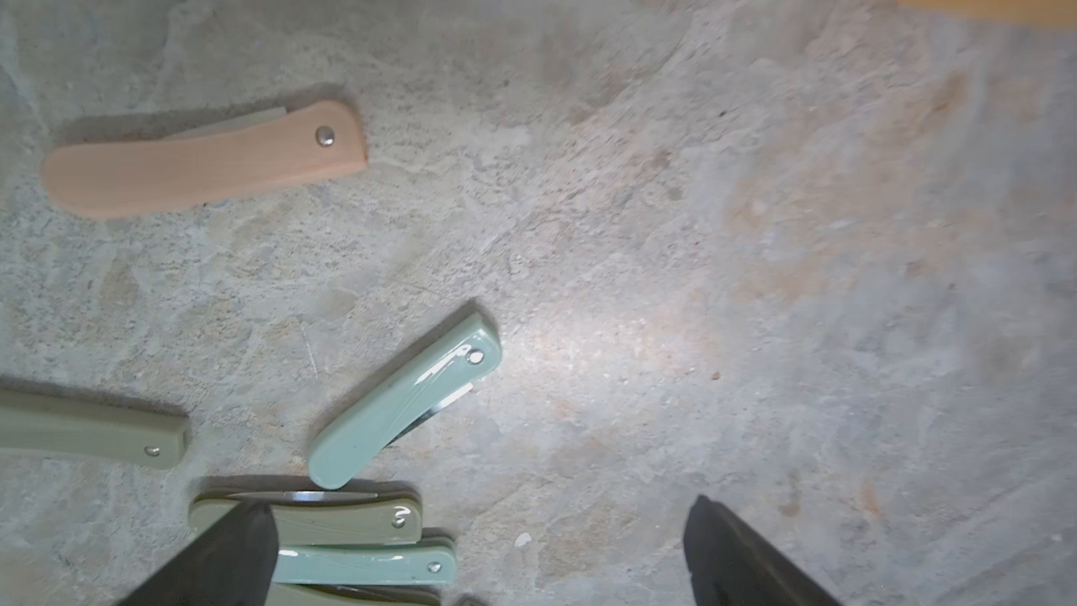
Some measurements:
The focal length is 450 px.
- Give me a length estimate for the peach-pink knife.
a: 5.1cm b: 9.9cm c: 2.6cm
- b
